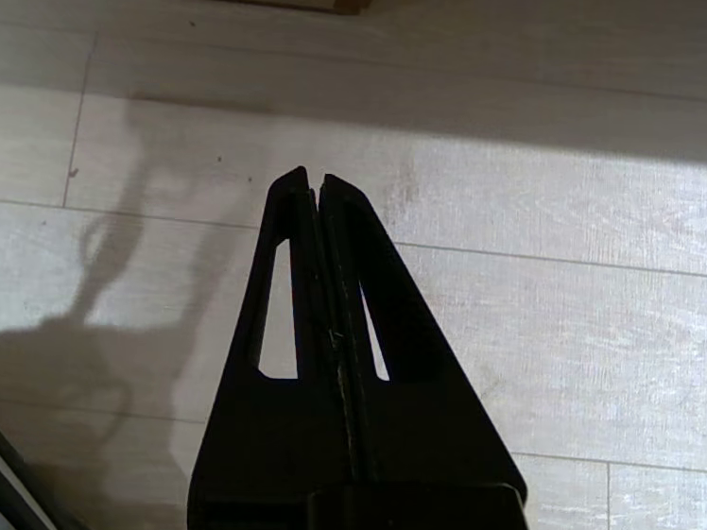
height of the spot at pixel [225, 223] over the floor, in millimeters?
Its height is 0 millimetres.
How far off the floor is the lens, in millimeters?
The camera is at 623 millimetres.
